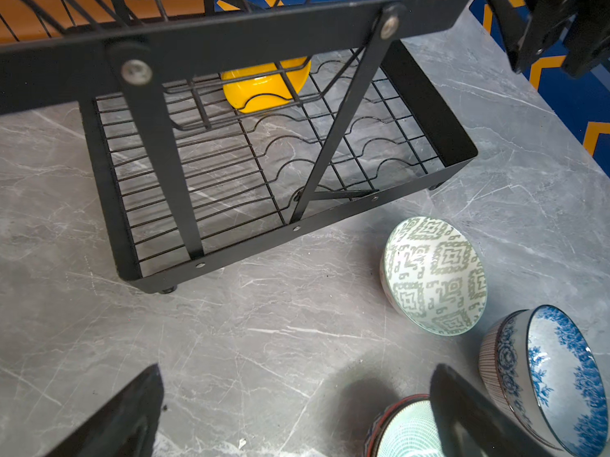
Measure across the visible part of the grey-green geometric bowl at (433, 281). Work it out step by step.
Real size ≈ 10.9 cm
Opposite edges: (406, 315), (464, 236)
Apparent size = √((464 − 406)² + (315 − 236)²) = 98 px
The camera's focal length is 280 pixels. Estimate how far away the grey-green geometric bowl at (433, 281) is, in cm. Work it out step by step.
Depth = focal length × real size ÷ apparent size = 280 × 10.9 ÷ 98 = 31.1 cm
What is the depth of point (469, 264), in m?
0.318
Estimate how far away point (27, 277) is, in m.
0.265
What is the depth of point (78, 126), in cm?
33.1
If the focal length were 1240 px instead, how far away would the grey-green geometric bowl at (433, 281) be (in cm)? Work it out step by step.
Depth = focal length × real size ÷ apparent size = 1240 × 10.9 ÷ 98 = 137.9 cm
